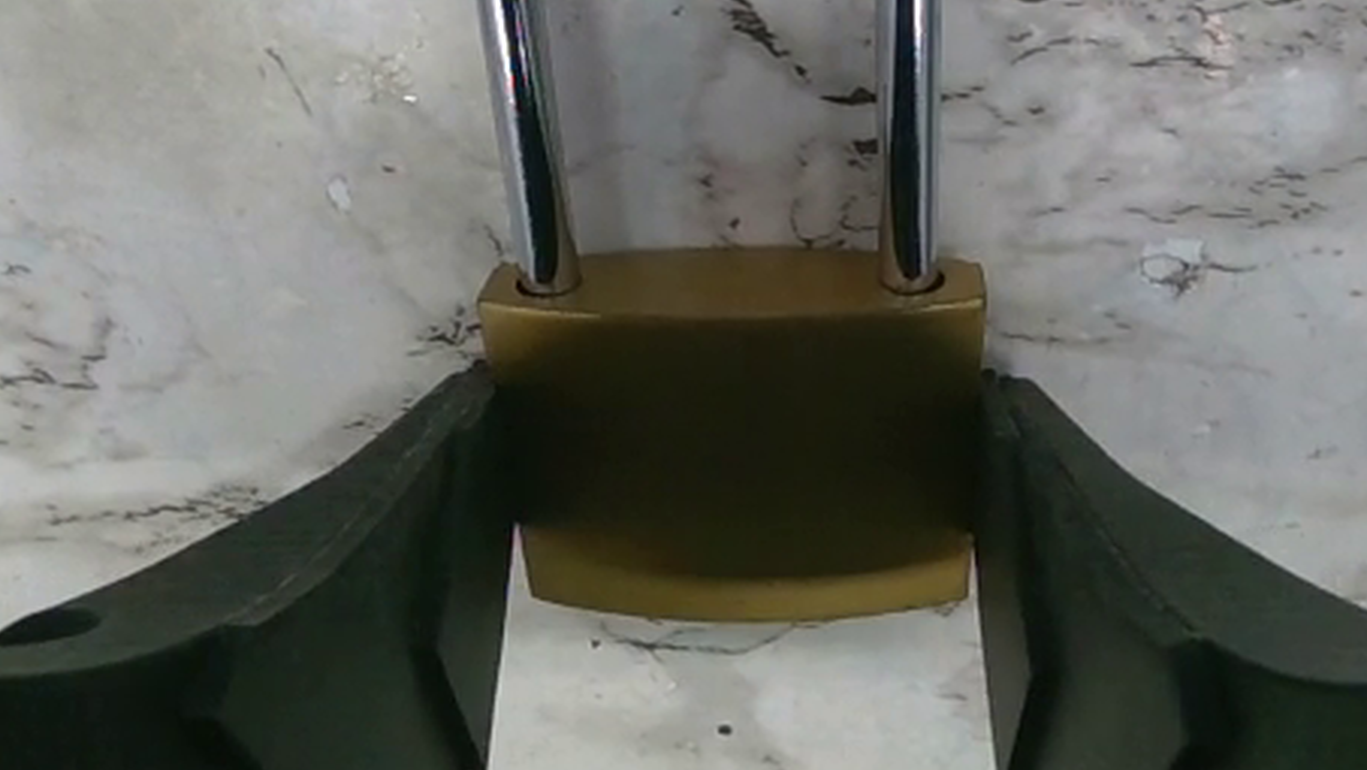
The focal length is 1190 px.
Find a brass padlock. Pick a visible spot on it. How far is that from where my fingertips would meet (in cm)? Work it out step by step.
Where the fingertips would meet: at (750, 403), depth ≈ 14.9 cm
Brass padlock: at (743, 427), depth ≈ 13.9 cm
Ahead = object depth - fingertip depth = 13.9 - 14.9 = -1.0 cm
Right of the fingertips ≈ 0.0 cm
Down from the fingertips ≈ 0.1 cm
Total distance = √(ahead² + right² + down²) = √((-1.0)² + 0.0² + 0.1²) = 1.0 cm
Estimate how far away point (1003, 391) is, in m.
0.138
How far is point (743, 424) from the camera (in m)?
0.138
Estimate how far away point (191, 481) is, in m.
0.160
